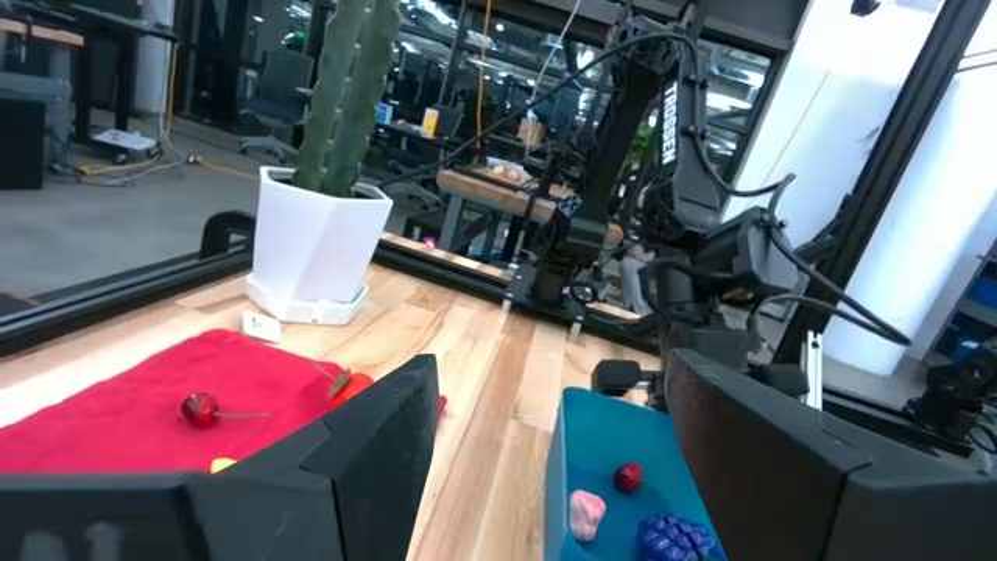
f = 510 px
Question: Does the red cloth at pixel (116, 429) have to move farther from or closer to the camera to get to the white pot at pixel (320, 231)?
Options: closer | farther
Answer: farther

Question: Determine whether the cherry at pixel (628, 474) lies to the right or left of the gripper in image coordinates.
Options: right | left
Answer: right

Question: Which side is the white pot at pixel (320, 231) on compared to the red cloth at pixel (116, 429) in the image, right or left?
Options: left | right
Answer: right

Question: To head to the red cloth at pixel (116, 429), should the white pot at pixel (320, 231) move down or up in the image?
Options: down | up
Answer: down

